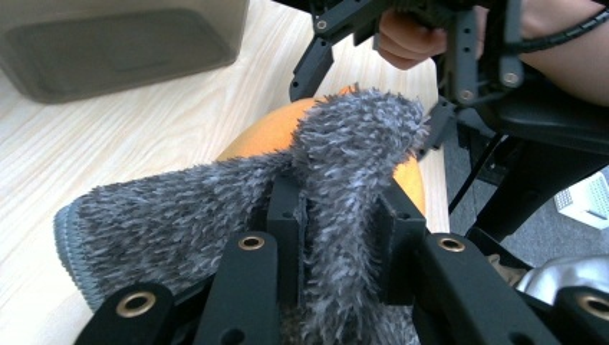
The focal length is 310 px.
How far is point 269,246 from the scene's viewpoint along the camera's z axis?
71 mm

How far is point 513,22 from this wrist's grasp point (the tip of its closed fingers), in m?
0.13

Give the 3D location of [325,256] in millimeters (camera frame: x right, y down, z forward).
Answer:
(5, 21, 80)

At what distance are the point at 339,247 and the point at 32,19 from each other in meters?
0.25

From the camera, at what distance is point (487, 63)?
154mm

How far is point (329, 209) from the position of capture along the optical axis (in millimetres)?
84

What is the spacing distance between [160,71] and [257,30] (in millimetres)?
151

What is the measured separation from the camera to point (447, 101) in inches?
6.10

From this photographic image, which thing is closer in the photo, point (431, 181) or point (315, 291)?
point (315, 291)

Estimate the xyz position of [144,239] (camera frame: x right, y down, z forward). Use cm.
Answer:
(-4.9, 2.0, 9.5)

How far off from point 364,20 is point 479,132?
5.095 feet

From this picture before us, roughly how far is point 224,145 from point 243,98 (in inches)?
2.59

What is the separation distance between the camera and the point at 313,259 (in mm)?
82

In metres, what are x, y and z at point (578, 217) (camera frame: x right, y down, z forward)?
(1.113, 0.183, 1.259)

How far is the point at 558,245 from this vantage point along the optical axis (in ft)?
3.86

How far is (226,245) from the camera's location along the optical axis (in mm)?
71

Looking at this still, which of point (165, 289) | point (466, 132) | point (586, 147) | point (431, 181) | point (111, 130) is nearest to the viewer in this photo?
point (165, 289)

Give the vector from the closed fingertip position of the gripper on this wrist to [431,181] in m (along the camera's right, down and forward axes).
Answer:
(0.112, 0.001, 0.186)

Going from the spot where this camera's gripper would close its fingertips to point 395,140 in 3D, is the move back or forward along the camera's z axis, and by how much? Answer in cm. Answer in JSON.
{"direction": "back", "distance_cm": 2.1}

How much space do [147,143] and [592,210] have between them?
160.4 cm

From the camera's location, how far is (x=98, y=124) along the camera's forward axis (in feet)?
0.83

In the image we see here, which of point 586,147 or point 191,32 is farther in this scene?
point 586,147

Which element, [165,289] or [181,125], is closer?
[165,289]

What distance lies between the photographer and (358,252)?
0.265 feet

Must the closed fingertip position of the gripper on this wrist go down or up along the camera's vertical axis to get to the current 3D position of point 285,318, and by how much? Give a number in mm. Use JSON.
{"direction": "down", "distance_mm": 31}

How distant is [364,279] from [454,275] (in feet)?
0.08

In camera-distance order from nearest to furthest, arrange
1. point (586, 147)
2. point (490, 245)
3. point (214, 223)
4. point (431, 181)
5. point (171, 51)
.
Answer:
1. point (214, 223)
2. point (171, 51)
3. point (431, 181)
4. point (586, 147)
5. point (490, 245)
